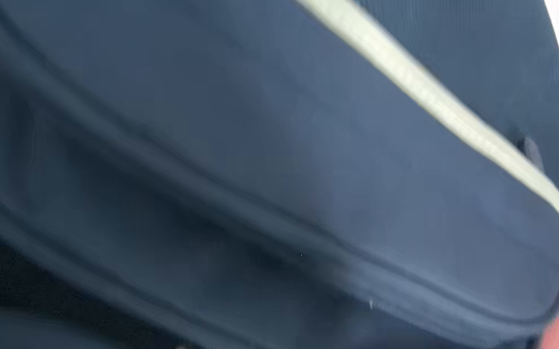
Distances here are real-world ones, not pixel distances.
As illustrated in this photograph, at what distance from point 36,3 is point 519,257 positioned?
0.164 metres

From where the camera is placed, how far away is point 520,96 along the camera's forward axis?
16.2 centimetres

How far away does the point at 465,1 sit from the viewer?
0.436 ft

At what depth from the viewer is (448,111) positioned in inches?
4.45

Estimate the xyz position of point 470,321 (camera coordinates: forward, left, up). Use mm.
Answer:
(126, -65, -47)

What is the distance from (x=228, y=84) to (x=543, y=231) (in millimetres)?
144

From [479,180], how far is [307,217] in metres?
0.069

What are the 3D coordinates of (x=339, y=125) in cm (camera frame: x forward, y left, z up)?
(9.4, -1.5, 1.1)

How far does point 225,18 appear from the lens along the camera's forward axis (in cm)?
7.8

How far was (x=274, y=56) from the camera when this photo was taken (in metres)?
0.084

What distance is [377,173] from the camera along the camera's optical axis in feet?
0.333

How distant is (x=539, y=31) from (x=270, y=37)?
146mm

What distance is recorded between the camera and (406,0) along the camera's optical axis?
11.5 cm

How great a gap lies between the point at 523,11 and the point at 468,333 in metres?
0.123

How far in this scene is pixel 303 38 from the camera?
8.6 centimetres

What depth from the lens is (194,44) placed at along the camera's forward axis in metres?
0.075

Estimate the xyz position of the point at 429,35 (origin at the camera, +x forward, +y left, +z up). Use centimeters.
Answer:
(12.4, -4.9, 4.2)
